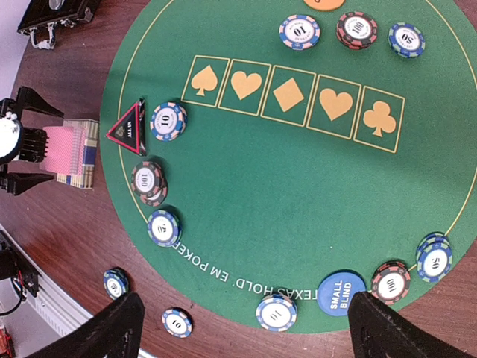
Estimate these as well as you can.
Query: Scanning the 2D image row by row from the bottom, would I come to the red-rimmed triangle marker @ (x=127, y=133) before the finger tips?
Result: No
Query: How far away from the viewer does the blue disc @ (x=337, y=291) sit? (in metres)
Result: Around 0.214 m
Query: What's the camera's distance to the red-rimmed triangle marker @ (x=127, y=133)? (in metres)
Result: Around 0.270 m
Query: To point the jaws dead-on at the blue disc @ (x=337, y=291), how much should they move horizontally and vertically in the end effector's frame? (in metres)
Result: 0.089 m right; 0.099 m down
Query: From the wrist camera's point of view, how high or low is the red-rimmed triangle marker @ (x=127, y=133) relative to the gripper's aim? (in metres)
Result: 0.024 m up
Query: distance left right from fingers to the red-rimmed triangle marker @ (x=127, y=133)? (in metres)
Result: 0.136 m left
